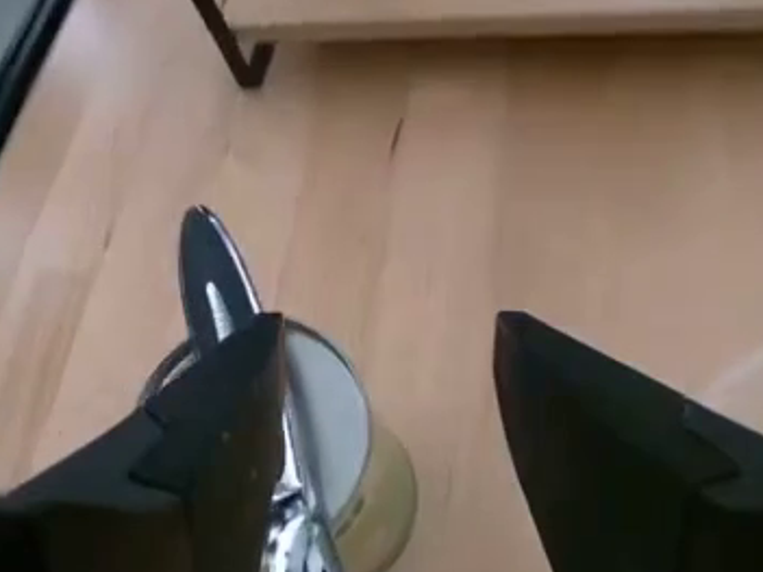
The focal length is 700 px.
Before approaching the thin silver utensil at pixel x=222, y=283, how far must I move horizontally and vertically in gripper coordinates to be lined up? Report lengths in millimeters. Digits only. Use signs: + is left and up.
[43, -26]
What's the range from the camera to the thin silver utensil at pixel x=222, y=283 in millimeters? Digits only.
194
